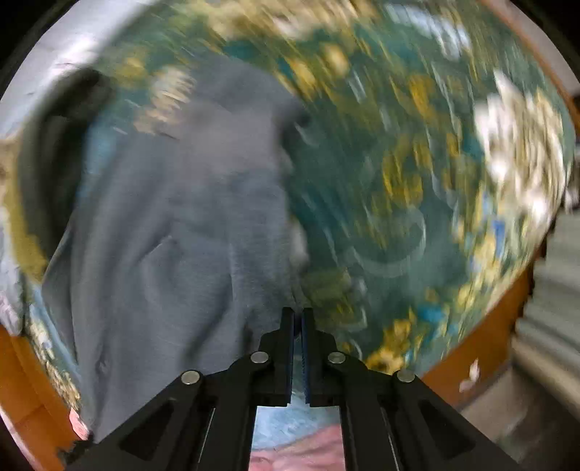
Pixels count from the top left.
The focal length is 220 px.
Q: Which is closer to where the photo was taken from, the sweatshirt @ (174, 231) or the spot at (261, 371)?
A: the spot at (261, 371)
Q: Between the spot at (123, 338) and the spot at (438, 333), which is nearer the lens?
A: the spot at (123, 338)
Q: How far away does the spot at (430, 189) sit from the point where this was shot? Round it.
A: 18 cm
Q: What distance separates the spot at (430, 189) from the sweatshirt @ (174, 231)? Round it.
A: 23 cm
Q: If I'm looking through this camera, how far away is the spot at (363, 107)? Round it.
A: 18 cm
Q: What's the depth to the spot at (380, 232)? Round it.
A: 19 cm
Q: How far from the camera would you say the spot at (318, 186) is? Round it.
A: 18 cm
